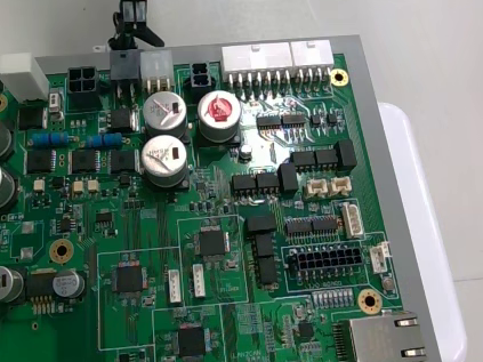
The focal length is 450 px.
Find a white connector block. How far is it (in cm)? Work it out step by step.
Pixel: (22, 78)
Edge pixels: (0, 79), (45, 76)
Size in pixels = √((45 - 0)² + (79 - 76)²) = 45 px
Physical size ≈ 1.8 cm
Depth = focal length · physical size / size in pixels = 450 · 1.8 / 45 = 18.0 cm
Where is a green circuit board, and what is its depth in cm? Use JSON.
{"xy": [107, 344], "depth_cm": 16.6}
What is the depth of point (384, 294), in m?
0.172
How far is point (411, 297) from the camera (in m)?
0.171
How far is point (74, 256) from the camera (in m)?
0.175
